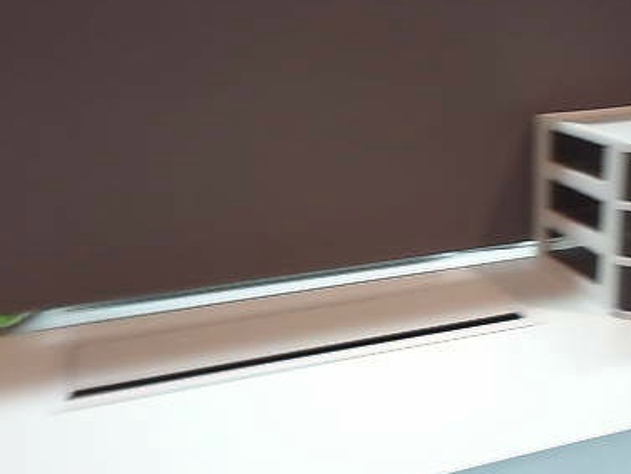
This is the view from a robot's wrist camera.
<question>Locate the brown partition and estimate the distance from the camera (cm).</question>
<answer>(x=271, y=103), 67.1 centimetres</answer>
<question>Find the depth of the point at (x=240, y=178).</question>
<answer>From the lens, the point at (x=240, y=178) is about 68.7 centimetres away.</answer>
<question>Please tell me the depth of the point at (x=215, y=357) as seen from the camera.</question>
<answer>In this image, the depth of the point at (x=215, y=357) is roughly 61.9 centimetres.</answer>
